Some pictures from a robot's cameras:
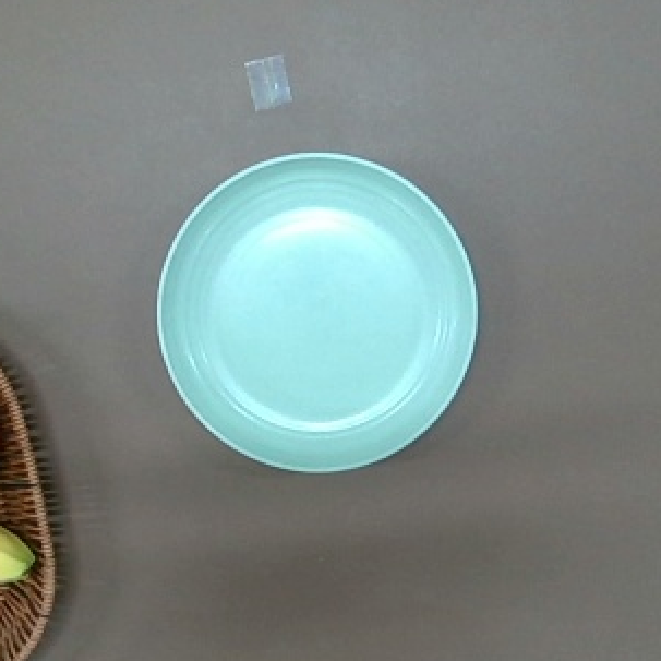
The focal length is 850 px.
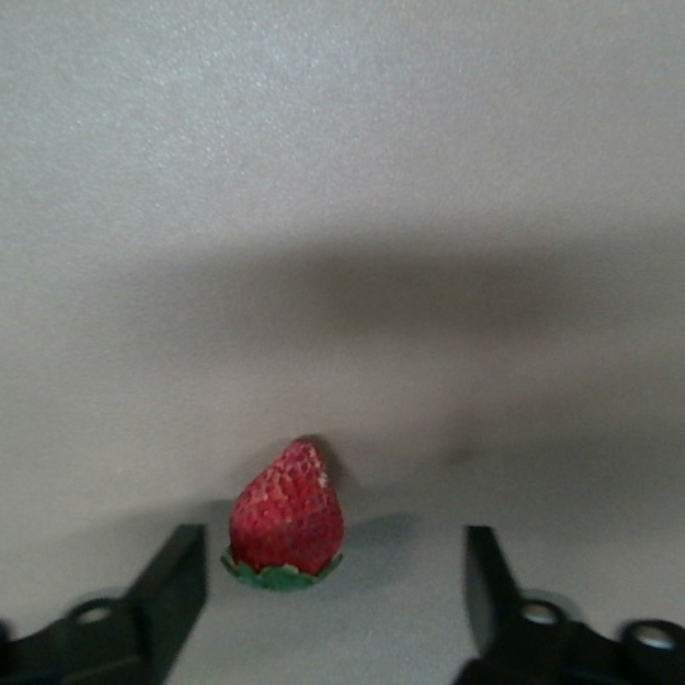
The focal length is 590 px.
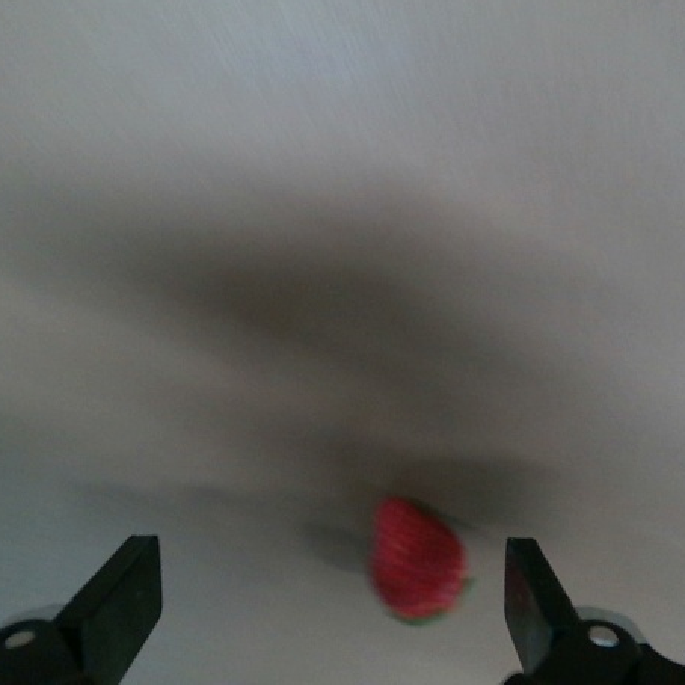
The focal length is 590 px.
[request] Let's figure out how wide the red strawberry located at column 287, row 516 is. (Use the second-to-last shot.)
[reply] 28 millimetres
